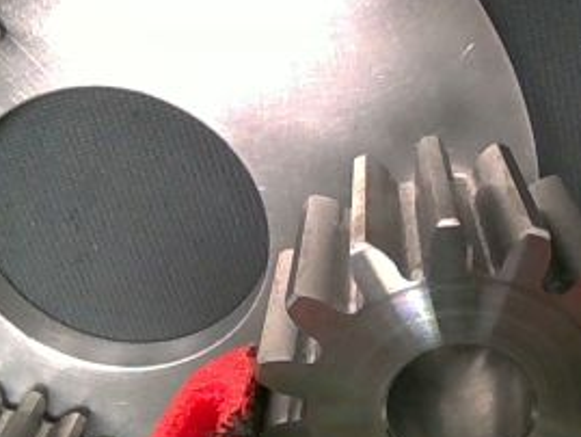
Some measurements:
Distance to point [279, 146] exceeds distance to point [424, 269] by how much, in cm? Round it. Tell me briefly. -> My estimate is 5 centimetres.
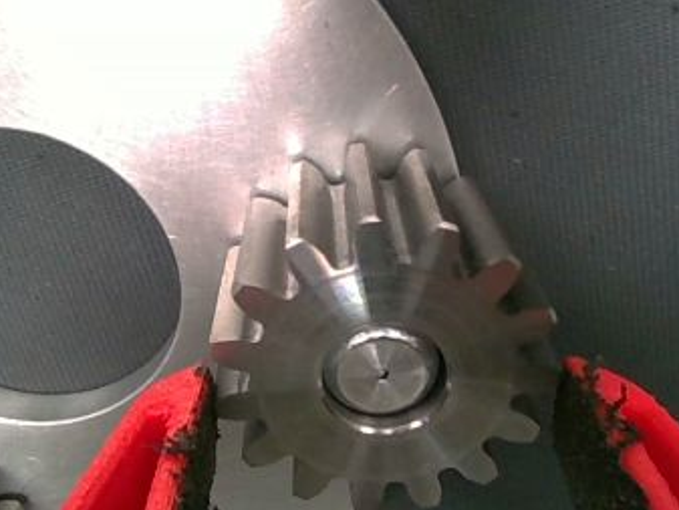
Distance to point [542, 63] exceeds distance to point [518, 317] by how much, in cm? Round it. Tell me briefly. -> My estimate is 2 centimetres.
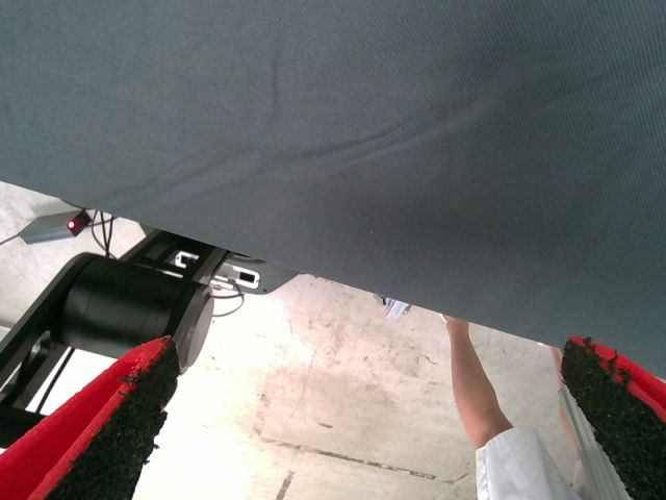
Distance to point [196, 102] exceeds distance to point [614, 26] by how much, in cm? Round it. Tell me briefly. -> My estimate is 3 centimetres.
